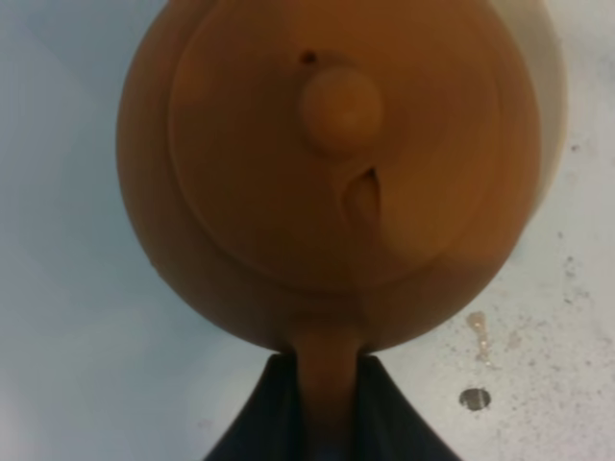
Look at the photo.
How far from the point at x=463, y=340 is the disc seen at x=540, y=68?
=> 7.9 centimetres
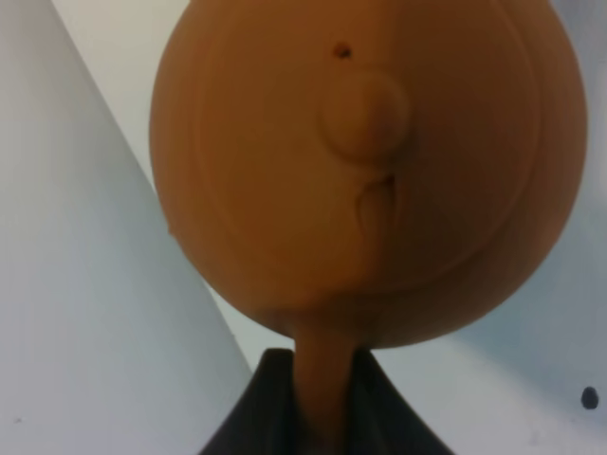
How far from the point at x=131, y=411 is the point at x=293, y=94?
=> 32.3 centimetres
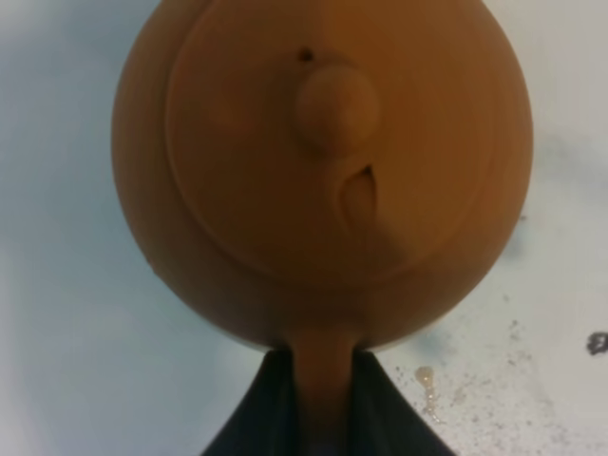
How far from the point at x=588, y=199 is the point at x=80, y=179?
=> 15.3 centimetres
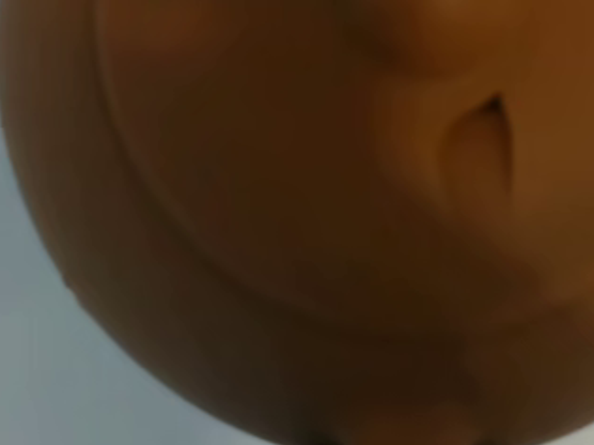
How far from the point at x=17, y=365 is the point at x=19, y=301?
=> 1.3 centimetres
